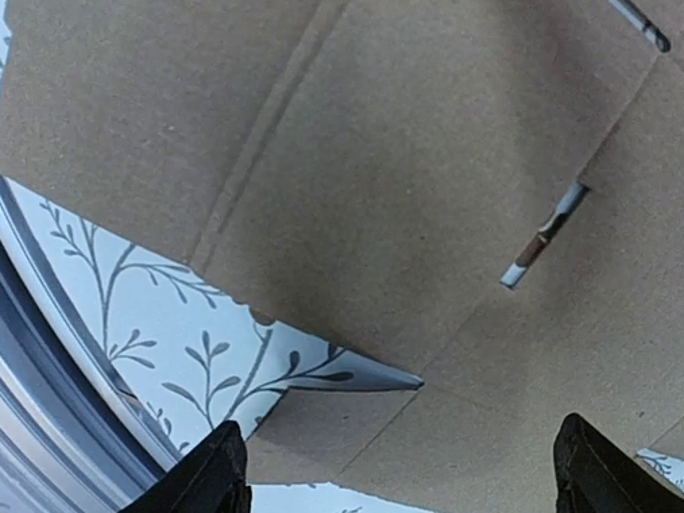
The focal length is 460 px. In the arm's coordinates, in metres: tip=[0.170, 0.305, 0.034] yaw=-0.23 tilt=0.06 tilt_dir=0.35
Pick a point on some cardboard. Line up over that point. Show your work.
Cardboard: pixel (333, 96)
Spot straight below the gripper: (393, 372)
Error right in the picture ≈ -0.010 m
Error up in the picture ≈ 0.072 m
Picture right, in the arm's axes = (cos(yaw), sin(yaw)) = (cos(-0.23), sin(-0.23)) = (0.974, -0.228)
Picture up, in the arm's axes = (-sin(yaw), cos(yaw)) = (0.228, 0.974)
Move = error right · picture right + error up · picture up = -0.010 · (0.974, -0.228) + 0.072 · (0.228, 0.974) = (0.007, 0.072) m
Goal = tip + move = (0.170, 0.305) + (0.007, 0.072) = (0.177, 0.377) m
Length of the move = √(0.007² + 0.072²) = 0.072 m
Lined up before the move (within 0.02 m)? 0.072 ≥ 0.02, so no
